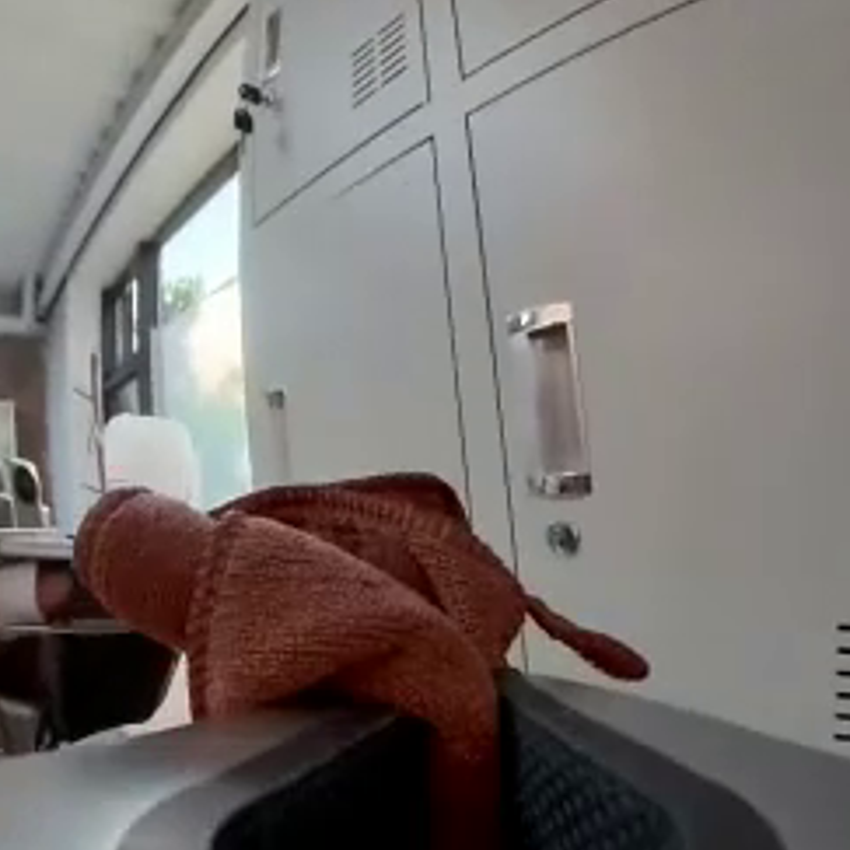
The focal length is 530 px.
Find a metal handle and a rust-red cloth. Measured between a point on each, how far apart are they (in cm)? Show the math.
Metal handle: pixel (540, 330), depth ≈ 29.8 cm
Rust-red cloth: pixel (362, 592), depth ≈ 9.6 cm
Difference across the image ≈ 10.0 cm
Depth difference = 29.8 - 9.6 = 20.2 cm
Distance = √(difference across the image² + depth difference²) = √(10.0² + 20.2²) = 22.5 cm
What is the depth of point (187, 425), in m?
2.58
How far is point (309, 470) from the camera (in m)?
0.45
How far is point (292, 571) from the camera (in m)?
0.10
